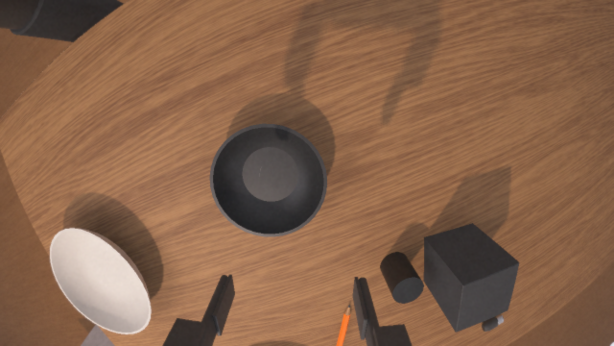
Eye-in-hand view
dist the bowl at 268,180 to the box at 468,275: 20.8 centimetres.
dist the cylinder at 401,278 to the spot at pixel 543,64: 30.7 centimetres.
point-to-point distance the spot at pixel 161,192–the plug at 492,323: 48.9 centimetres.
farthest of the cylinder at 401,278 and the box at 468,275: The cylinder.
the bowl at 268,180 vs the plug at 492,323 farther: The plug.
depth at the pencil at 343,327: 32.2 centimetres.
